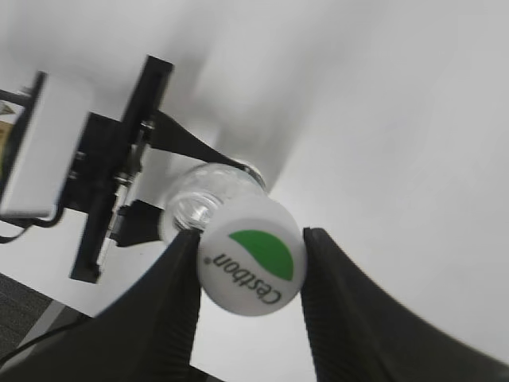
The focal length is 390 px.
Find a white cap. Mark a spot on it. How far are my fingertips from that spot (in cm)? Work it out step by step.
Where the fingertips would meet: at (252, 258), depth: about 12.1 cm
White cap: at (251, 252), depth: about 10.8 cm
Ahead = object depth - fingertip depth = 10.8 - 12.1 = -1.3 cm
Right of the fingertips: about 0.0 cm
Down from the fingertips: about -0.4 cm
Total distance = sqrt(ahead^2 + right^2 + down^2) = sqrt((-1.3)^2 + 0.0^2 + (-0.4)^2) = 1.4 cm
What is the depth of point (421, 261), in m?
0.339
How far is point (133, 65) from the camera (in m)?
0.345
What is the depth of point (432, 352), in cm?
6.1
